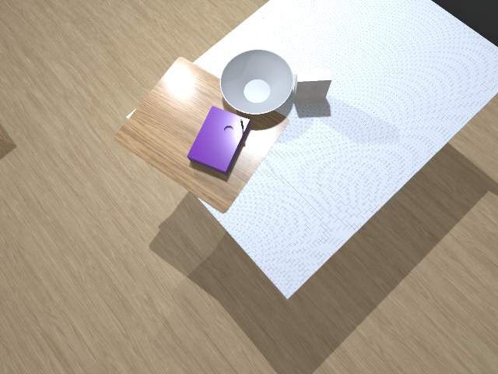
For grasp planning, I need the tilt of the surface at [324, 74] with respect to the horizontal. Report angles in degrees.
0°

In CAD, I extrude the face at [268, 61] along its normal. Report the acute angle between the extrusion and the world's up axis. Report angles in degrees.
41°

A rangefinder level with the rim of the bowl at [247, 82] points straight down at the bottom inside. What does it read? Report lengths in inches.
2.5 in

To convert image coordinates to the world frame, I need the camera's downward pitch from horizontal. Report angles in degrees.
76°

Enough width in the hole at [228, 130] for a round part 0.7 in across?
yes

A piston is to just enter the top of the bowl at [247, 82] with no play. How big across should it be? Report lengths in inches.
9.6 in

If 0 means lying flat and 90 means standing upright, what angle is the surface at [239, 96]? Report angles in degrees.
36°

